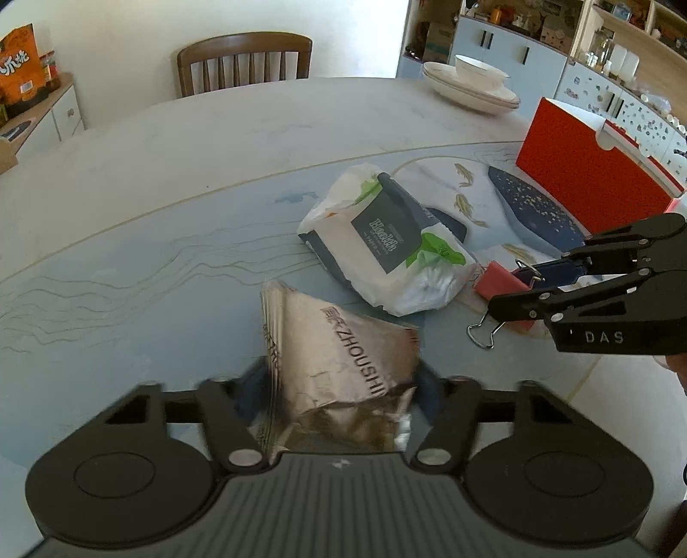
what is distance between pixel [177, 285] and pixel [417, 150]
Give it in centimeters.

29.8

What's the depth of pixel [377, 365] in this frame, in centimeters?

12.2

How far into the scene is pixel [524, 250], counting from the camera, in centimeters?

25.8

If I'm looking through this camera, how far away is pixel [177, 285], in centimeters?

19.6

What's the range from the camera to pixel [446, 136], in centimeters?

39.1

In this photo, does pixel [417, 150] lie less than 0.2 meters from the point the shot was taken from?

No

